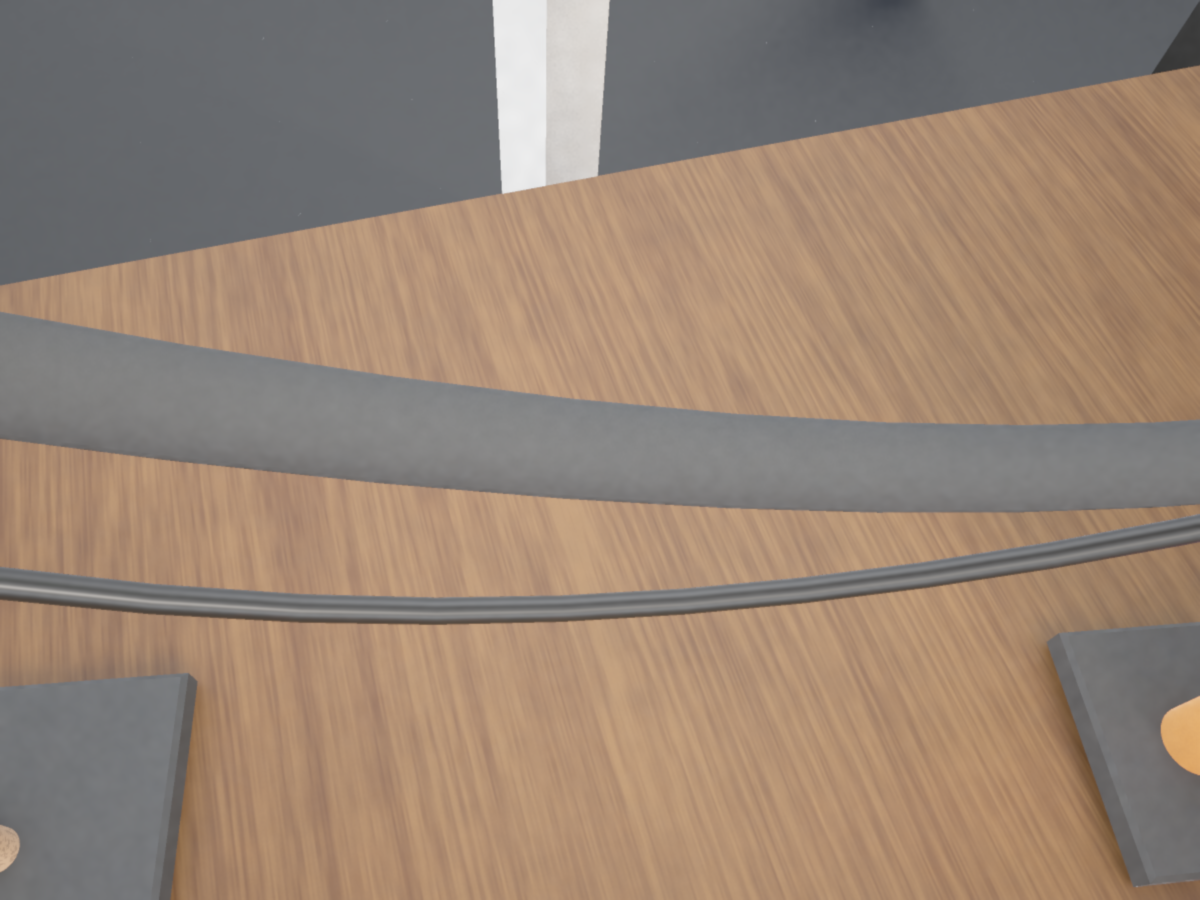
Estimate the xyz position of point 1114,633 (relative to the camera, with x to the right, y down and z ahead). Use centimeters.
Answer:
(21.1, 7.5, 37.9)

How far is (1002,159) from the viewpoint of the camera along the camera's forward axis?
1.790 ft

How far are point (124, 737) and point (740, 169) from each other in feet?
1.36

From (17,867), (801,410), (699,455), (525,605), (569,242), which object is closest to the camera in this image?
(699,455)

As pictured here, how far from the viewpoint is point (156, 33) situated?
1754 mm

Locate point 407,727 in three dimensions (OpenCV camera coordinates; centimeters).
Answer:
(-7.5, 10.8, 35.9)

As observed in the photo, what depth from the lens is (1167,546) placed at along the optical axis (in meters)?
0.17

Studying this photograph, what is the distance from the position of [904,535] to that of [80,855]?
344 mm

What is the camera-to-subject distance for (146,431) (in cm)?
9.9

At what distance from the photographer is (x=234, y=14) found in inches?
70.71

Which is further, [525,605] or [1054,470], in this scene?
[525,605]

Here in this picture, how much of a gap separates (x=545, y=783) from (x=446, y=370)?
19.8cm

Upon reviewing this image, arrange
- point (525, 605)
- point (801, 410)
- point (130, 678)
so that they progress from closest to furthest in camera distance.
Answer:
point (525, 605) < point (130, 678) < point (801, 410)

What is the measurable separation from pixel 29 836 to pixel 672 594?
0.28 meters

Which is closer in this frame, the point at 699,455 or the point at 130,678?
the point at 699,455

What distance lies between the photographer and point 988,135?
0.56 m

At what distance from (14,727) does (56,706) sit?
0.049ft

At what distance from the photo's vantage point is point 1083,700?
366 mm

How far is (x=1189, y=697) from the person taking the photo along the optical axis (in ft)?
1.20

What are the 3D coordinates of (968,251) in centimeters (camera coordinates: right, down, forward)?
(20.2, -10.9, 50.6)

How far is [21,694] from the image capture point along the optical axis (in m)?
0.34
